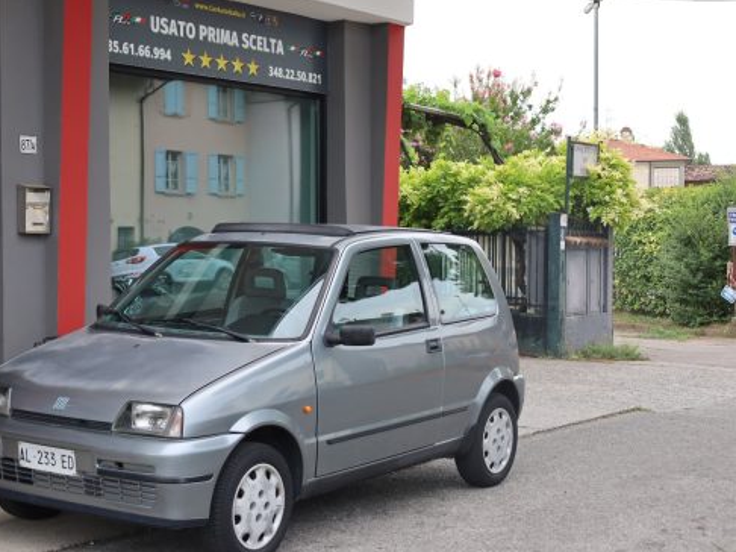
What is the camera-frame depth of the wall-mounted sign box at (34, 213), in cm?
928.1
